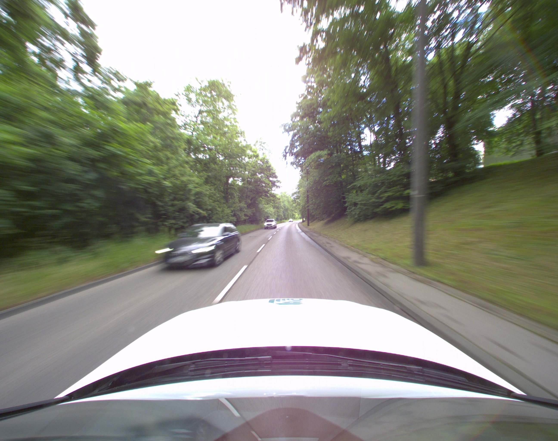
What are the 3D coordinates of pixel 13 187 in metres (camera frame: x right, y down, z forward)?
(-6.58, -0.76, 5.10)

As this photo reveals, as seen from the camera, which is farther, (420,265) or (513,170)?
(513,170)

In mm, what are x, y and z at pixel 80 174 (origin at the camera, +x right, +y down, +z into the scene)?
(-5842, -1286, 6029)

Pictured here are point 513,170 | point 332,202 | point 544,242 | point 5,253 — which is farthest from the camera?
point 332,202

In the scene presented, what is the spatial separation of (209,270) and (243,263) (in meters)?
1.27

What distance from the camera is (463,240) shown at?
5.81 meters

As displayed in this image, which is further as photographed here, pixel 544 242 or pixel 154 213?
pixel 154 213

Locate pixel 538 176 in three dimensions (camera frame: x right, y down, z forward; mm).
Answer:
(9216, -1506, 7526)

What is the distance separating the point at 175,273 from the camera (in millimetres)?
6244

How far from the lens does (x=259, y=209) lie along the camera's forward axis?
150ft

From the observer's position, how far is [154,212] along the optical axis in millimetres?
10874

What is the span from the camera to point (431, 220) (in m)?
8.44

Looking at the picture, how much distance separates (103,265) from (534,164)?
16746 mm

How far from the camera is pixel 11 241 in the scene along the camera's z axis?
21.3ft

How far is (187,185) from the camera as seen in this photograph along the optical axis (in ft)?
42.2

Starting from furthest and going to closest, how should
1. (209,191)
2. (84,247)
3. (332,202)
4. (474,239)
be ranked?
(332,202) → (209,191) → (84,247) → (474,239)

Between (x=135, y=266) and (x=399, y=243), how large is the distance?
9.10 meters

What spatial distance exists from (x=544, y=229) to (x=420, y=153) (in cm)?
303

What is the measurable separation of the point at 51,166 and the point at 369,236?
40.7 ft

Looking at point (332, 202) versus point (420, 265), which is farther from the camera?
point (332, 202)

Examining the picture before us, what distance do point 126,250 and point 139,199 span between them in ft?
15.0

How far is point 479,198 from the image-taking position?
8.13 meters

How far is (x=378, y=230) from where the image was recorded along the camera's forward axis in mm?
11341
